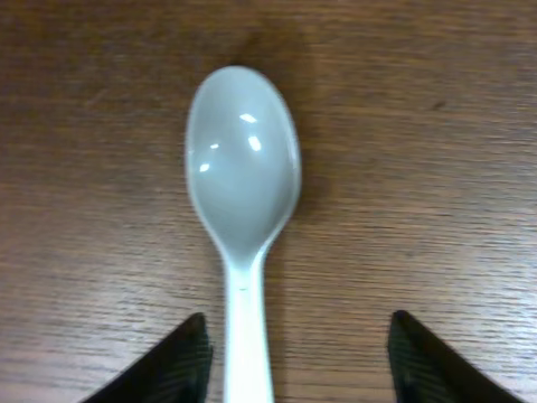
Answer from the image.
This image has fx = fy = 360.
- axial distance tip to the white spoon: 0.024 m
- offset from gripper axis to the white spoon: 0.016 m left and 0.036 m up
